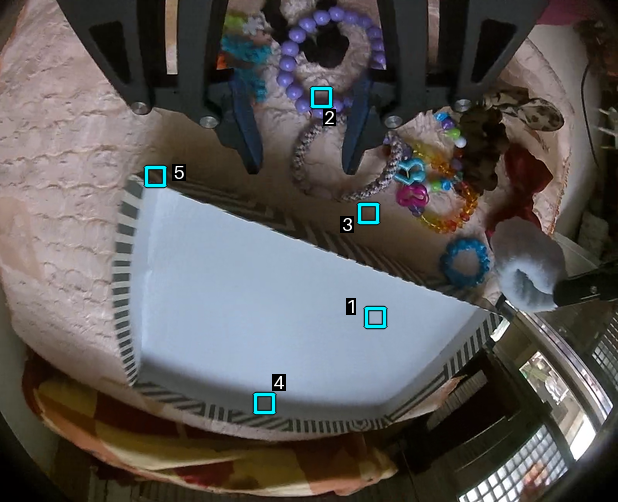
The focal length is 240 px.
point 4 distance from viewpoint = 21.0 cm
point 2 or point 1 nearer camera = point 2
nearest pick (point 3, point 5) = point 5
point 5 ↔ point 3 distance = 12.4 cm
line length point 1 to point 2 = 16.6 cm
